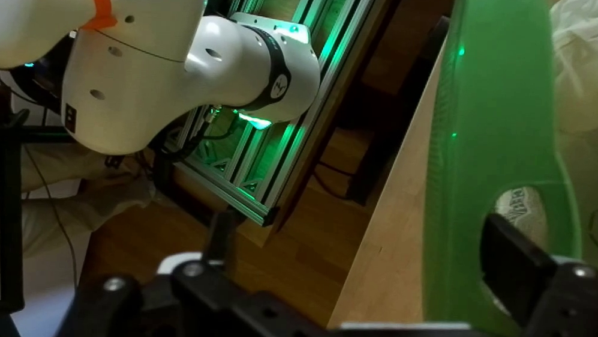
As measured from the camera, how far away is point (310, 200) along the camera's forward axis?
1.668 meters

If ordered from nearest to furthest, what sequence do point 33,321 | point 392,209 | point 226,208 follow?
point 392,209
point 226,208
point 33,321

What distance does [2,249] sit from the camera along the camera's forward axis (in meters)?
0.629

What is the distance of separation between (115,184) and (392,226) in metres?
1.443

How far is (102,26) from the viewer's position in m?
0.404

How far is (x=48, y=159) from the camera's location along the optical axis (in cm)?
130.9

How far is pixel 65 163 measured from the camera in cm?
135.8

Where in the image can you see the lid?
[495, 107]

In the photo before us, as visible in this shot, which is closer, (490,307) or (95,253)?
(490,307)

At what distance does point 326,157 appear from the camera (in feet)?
5.217

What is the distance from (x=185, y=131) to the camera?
848 millimetres

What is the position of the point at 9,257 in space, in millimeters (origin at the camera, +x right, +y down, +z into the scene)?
(-437, 134, 633)

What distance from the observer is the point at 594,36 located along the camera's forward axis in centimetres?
38.3

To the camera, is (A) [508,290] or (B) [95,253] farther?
(B) [95,253]

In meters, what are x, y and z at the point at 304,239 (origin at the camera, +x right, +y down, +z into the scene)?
(0.019, 0.275, 1.687)

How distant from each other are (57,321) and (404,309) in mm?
2272

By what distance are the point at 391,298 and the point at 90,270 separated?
6.799ft

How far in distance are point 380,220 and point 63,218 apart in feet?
4.120
